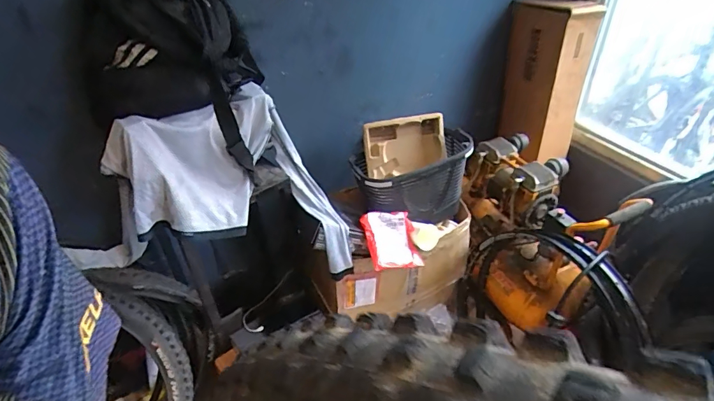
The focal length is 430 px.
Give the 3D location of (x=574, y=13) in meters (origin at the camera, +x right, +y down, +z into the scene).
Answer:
(0.608, -0.525, 1.198)

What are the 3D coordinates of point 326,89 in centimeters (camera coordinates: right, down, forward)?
(-9.4, -33.8, 129.9)

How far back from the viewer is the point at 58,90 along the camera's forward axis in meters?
0.874

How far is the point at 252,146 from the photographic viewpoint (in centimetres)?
99.4

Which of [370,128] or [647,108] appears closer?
[370,128]

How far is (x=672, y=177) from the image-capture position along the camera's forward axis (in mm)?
1273

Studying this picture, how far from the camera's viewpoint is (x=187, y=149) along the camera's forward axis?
0.911 metres

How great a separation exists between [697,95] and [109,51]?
1906 millimetres

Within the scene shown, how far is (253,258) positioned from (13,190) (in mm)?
1248

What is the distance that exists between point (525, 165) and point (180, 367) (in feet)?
3.668

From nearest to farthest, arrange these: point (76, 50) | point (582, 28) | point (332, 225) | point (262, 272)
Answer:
point (76, 50) → point (332, 225) → point (582, 28) → point (262, 272)

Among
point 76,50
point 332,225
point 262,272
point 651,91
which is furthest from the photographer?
point 651,91

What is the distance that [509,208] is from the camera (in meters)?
1.372

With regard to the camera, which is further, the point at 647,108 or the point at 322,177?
the point at 647,108

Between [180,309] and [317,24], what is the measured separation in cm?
88.3

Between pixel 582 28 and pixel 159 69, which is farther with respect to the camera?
pixel 582 28

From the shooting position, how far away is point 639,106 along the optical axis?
2.030 metres

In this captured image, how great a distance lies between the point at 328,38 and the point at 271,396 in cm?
117.0

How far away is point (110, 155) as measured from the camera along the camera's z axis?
86.6 centimetres

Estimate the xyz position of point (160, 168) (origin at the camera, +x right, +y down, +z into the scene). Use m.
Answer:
(-0.403, -0.066, 0.877)

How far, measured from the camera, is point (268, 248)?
55.81 inches

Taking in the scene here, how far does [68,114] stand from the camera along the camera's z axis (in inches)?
35.21

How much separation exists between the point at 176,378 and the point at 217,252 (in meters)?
0.381
